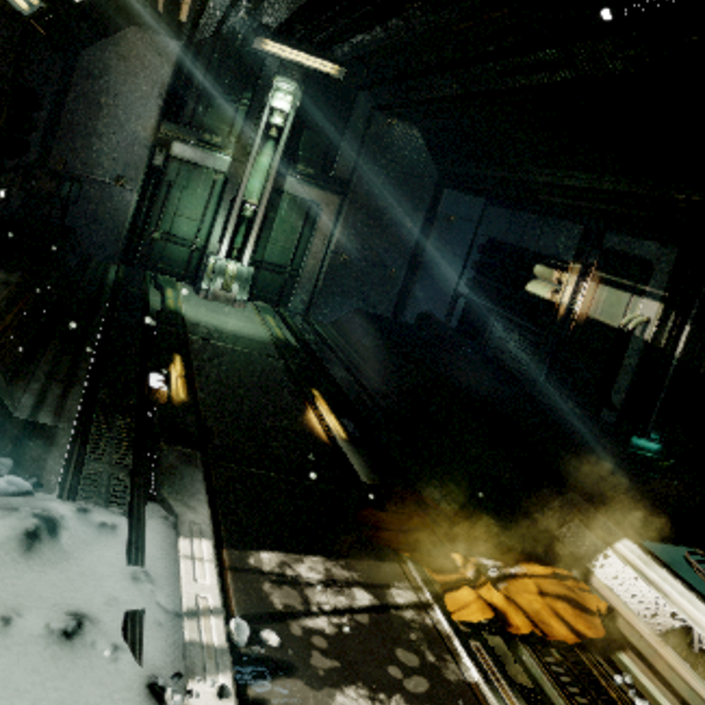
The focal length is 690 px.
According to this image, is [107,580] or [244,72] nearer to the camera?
[107,580]

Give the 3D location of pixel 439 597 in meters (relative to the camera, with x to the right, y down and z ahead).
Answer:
(0.55, 1.58, 5.03)

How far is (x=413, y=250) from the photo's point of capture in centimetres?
1337

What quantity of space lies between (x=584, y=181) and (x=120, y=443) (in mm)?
6324

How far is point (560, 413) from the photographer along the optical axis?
10.2 metres

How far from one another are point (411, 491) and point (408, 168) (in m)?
8.00

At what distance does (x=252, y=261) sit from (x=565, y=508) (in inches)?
296

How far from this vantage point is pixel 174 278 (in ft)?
40.2

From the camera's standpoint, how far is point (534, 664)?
4.74m

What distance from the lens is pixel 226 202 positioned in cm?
1211

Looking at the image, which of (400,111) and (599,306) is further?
(400,111)

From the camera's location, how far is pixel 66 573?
3.79m

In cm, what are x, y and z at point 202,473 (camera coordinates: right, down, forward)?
(-117, 89, 545)

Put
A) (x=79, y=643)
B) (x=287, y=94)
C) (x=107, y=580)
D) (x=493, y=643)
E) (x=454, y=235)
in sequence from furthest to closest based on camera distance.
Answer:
(x=454, y=235)
(x=287, y=94)
(x=493, y=643)
(x=107, y=580)
(x=79, y=643)

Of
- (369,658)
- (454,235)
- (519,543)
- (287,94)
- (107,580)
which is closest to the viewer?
(107,580)

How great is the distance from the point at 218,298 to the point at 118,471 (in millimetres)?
7004

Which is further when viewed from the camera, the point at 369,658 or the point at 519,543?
the point at 519,543

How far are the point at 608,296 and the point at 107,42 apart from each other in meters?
8.81

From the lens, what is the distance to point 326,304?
520 inches

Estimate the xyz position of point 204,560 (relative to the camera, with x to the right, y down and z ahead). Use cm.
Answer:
(-91, 122, 439)

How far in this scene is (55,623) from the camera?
132 inches

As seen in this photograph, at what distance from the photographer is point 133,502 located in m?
4.72

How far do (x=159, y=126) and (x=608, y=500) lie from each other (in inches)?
350
